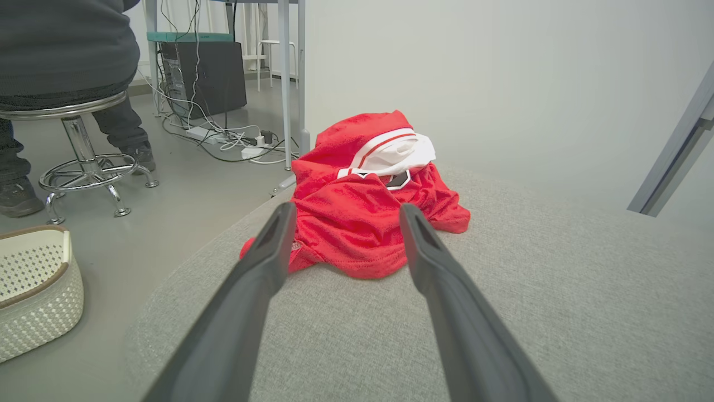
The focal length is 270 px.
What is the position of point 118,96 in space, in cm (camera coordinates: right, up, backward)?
(-73.9, 30.2, -82.9)

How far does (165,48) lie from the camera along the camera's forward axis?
164.7 centimetres

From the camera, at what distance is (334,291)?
9.54 inches

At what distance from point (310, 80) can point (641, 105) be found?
876 mm

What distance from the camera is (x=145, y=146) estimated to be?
117.4 centimetres

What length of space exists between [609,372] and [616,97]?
0.65 metres

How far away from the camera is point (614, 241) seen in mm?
311

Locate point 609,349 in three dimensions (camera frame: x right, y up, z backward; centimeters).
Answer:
(19.4, -11.9, -19.8)

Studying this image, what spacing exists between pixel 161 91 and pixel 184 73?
33.5cm

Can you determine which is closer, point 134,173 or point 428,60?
point 428,60

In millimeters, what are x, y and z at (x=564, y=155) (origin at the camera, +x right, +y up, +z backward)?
(519, 93, -668)

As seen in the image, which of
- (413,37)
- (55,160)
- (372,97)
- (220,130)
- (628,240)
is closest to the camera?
(628,240)

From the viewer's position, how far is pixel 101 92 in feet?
2.57

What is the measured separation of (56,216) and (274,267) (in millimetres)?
1362

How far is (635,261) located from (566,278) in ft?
0.34

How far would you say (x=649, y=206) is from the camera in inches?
24.80

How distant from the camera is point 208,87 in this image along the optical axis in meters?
1.78

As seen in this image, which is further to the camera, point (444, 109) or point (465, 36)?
point (444, 109)

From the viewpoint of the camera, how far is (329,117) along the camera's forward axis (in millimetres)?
961

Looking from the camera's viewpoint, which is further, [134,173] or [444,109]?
[134,173]

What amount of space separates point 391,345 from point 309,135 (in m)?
0.93

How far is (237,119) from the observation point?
6.167 ft

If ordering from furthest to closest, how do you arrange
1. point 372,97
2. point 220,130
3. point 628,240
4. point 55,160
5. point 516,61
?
point 220,130
point 55,160
point 372,97
point 516,61
point 628,240
